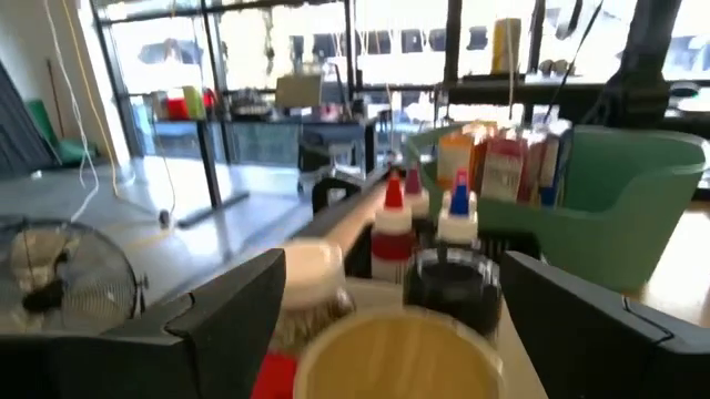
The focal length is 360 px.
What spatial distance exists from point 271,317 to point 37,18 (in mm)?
4921

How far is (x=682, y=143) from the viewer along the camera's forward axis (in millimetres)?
359

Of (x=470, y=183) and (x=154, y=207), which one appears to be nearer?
(x=470, y=183)

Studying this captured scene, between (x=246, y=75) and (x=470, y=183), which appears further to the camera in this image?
(x=246, y=75)

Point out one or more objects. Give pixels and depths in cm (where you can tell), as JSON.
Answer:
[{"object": "tan lid", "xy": [394, 355]}, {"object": "black lid", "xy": [449, 287], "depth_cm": 14.9}, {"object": "white lid", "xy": [313, 272], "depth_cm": 16.5}]

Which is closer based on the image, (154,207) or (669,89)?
(669,89)

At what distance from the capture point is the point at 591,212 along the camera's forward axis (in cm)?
44.0

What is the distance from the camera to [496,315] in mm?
154

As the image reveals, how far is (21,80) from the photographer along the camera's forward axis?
3552 mm

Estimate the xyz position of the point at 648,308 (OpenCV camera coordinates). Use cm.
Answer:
(5.7, 2.1, 6.9)

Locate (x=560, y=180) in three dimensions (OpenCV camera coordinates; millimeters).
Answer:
(231, -26, 407)

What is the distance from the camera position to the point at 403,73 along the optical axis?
10.601 ft

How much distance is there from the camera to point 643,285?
33.0 cm

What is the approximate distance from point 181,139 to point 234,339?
4.285m

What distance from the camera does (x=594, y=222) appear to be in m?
0.295

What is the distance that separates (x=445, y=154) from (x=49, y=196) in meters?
4.013

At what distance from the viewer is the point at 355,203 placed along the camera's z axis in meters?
0.529

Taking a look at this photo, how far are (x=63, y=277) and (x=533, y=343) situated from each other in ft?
5.281
